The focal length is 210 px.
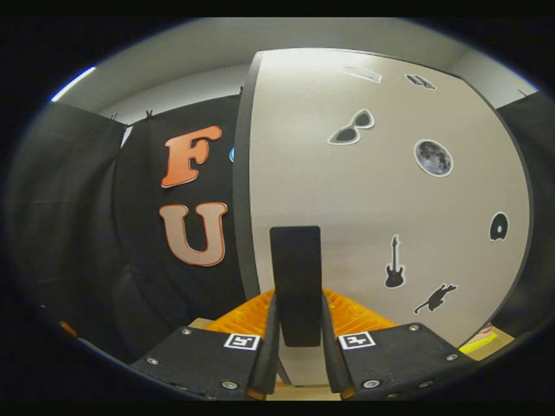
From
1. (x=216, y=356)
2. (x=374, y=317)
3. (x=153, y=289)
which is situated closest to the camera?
(x=216, y=356)

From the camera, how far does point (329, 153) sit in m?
0.167

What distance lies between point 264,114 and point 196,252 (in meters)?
0.719

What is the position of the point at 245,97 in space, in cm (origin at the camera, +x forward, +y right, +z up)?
(19.4, -4.0, 14.3)

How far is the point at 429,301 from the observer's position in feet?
0.459

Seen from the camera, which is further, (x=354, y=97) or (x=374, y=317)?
(x=354, y=97)

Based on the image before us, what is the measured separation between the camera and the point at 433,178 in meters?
0.146

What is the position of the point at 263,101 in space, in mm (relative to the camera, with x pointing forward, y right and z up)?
(187, -18, 130)

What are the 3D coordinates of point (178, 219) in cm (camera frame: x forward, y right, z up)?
(75.7, -41.3, -5.1)

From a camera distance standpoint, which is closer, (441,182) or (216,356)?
(216,356)

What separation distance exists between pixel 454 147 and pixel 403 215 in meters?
0.116

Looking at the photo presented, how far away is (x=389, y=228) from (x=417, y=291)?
8.3 cm

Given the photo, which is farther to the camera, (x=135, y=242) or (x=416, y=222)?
(x=135, y=242)

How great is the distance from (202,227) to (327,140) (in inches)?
27.06

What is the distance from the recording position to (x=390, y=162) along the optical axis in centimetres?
15.6

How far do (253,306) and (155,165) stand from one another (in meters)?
0.926

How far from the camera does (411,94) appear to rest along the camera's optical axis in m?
0.158

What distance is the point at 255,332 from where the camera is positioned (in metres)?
0.083

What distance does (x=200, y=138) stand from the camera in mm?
775

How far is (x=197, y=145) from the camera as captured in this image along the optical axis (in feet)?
2.523

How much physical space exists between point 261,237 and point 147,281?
0.953 m

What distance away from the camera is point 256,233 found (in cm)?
17.2

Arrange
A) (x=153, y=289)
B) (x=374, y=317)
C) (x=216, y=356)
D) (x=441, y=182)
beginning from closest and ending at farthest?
(x=216, y=356), (x=374, y=317), (x=441, y=182), (x=153, y=289)
